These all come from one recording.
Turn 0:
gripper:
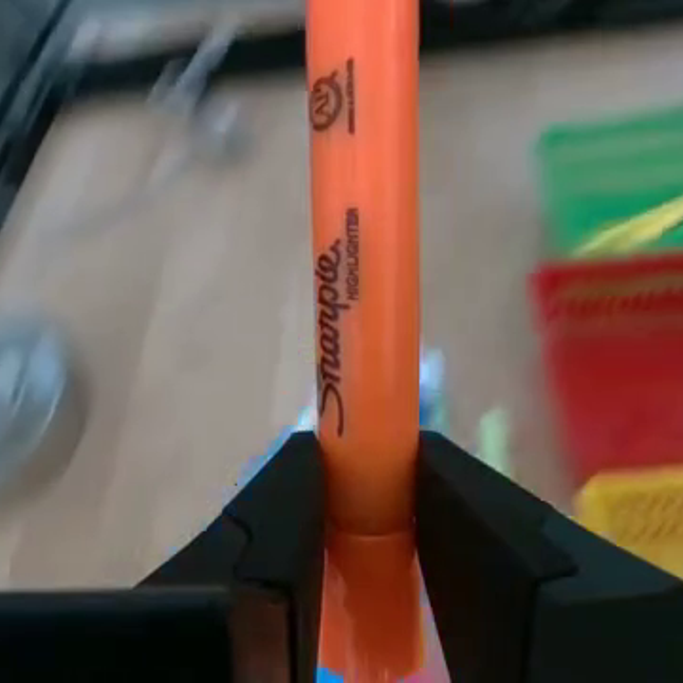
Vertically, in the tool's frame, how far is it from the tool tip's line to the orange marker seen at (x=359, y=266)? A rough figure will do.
Up 3 cm
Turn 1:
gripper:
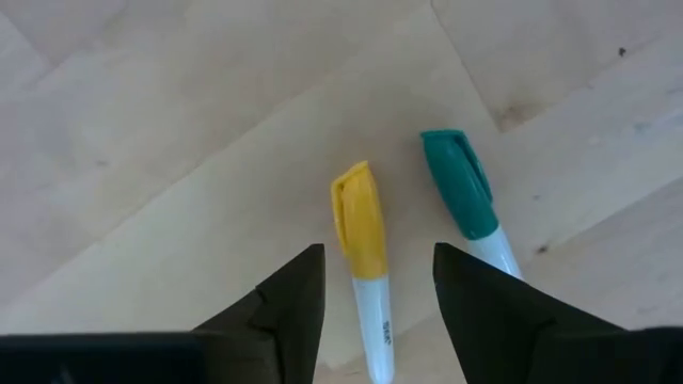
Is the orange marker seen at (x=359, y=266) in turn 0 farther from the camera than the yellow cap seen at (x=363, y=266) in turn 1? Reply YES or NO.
NO
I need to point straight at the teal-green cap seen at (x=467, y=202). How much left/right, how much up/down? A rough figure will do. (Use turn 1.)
Right 3 cm, up 1 cm
